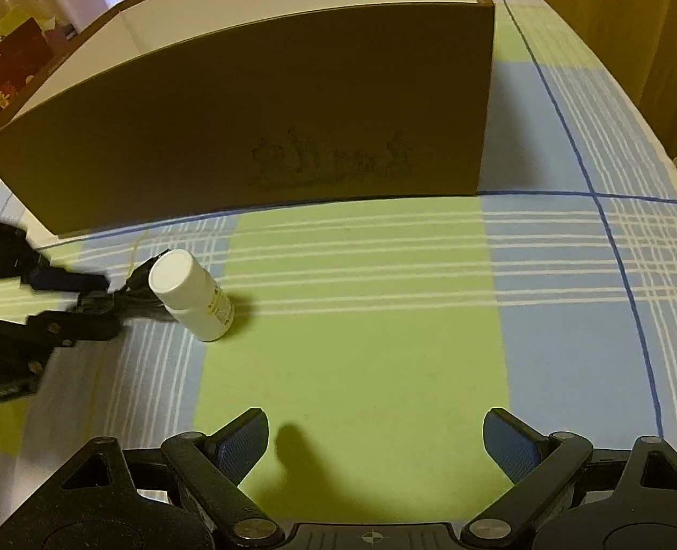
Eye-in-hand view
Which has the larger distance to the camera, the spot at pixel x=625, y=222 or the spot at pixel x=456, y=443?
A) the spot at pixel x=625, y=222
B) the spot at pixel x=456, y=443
A)
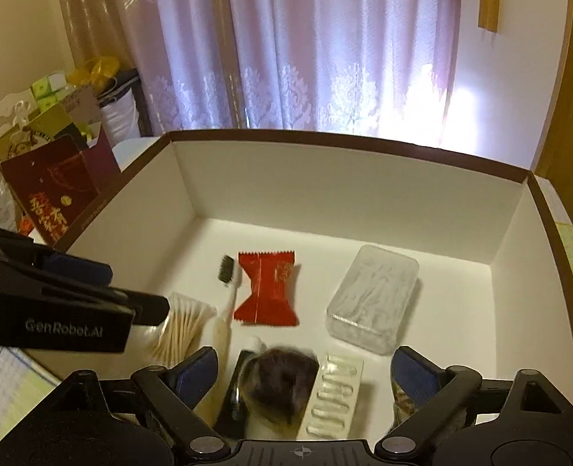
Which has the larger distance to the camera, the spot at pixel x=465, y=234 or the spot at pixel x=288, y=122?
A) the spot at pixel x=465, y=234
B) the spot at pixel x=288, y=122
B)
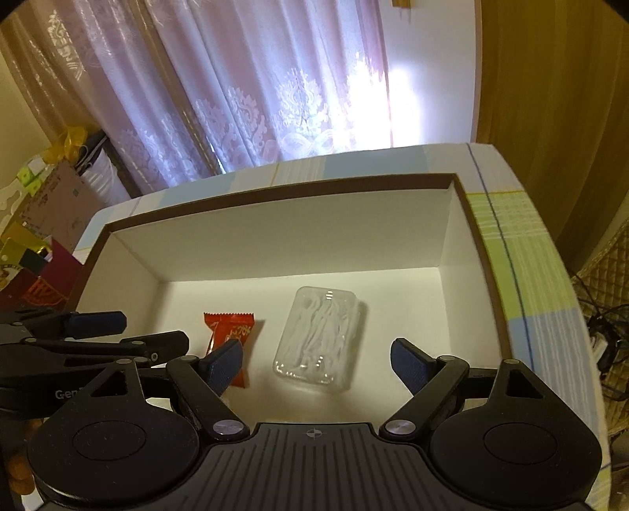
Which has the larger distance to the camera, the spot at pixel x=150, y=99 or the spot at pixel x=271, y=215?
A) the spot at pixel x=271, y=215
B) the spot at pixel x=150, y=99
B)
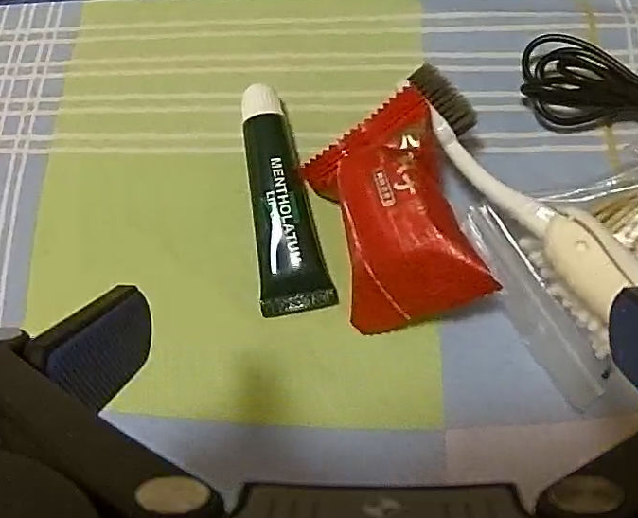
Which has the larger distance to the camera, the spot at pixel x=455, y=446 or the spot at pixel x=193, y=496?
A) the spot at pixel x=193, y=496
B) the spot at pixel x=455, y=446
B)
